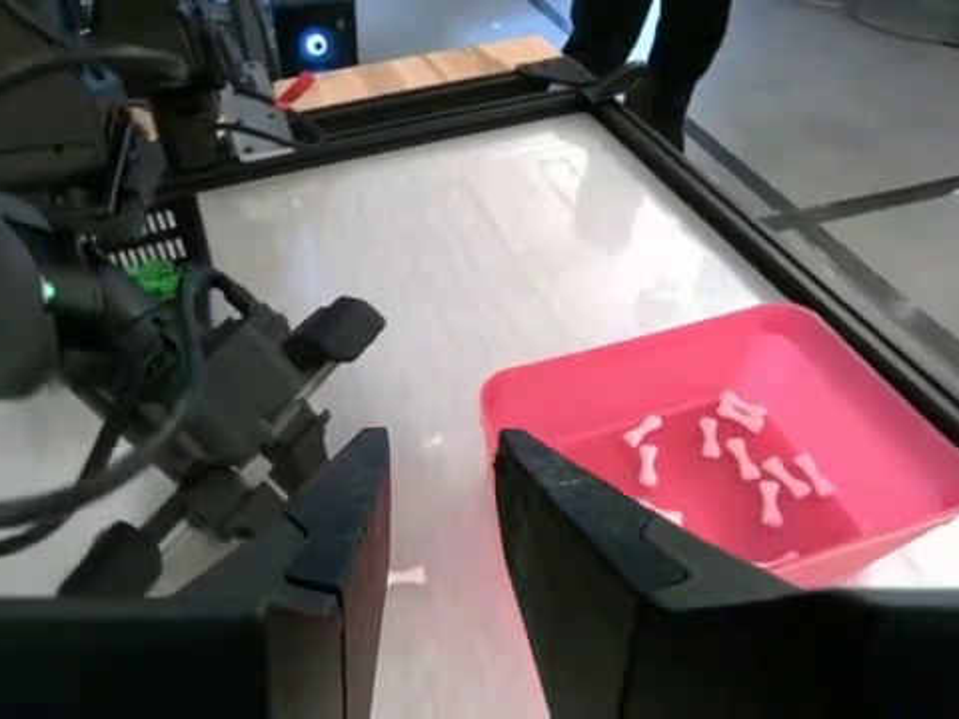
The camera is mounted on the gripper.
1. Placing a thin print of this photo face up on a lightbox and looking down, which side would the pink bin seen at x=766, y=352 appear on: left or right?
Right
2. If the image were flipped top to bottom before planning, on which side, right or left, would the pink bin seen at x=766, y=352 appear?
Right
